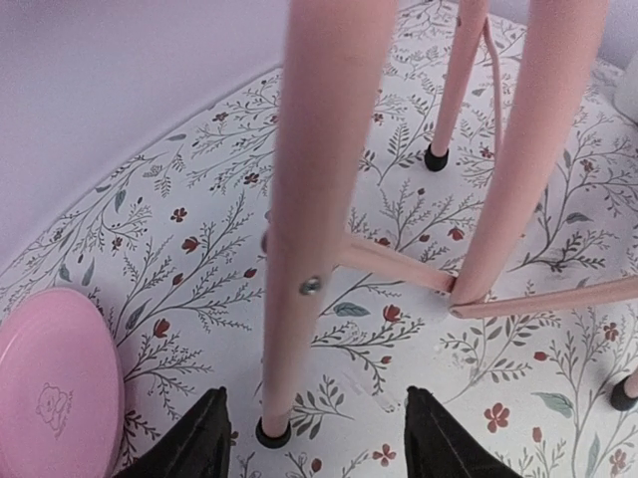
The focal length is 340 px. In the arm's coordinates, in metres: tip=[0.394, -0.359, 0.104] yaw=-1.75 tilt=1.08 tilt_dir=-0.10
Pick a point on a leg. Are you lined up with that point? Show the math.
Leg: at (561, 47)
Going straight down, the gripper lands at: (344, 426)
Gap right in the image ≈ 0.072 m
Gap up in the image ≈ 0.057 m
Image right, in the arm's axes = (cos(yaw), sin(yaw)) = (cos(-1.75), sin(-1.75)) = (-0.178, -0.984)
Image up, in the arm's axes = (-sin(yaw), cos(yaw)) = (0.984, -0.178)
Move = gap right × image right + gap up × image up = 0.072 × (-0.178, -0.984) + 0.057 × (0.984, -0.178) = (0.043, -0.081) m
Target = tip + move = (0.394, -0.359) + (0.043, -0.081) = (0.437, -0.440) m
Length of the move = √(0.043² + (-0.081)²) = 0.092 m
Lined up (within 0.02 m)? 0.092 ≥ 0.02, so no
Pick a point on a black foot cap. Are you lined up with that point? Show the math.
Black foot cap: at (273, 443)
Going straight down, the gripper lands at: (344, 426)
Gap right in the image ≈ -0.041 m
Gap up in the image ≈ -0.010 m
Image right, in the arm's axes = (cos(yaw), sin(yaw)) = (cos(-1.75), sin(-1.75)) = (-0.178, -0.984)
Image up, in the arm's axes = (-sin(yaw), cos(yaw)) = (0.984, -0.178)
Move = gap right × image right + gap up × image up = -0.041 × (-0.178, -0.984) + (-0.010) × (0.984, -0.178) = (-0.003, 0.042) m
Target = tip + move = (0.394, -0.359) + (-0.003, 0.042) = (0.391, -0.317) m
Length of the move = √((-0.003)² + 0.042²) = 0.042 m
Lined up (within 0.02 m)? 0.042 ≥ 0.02, so no
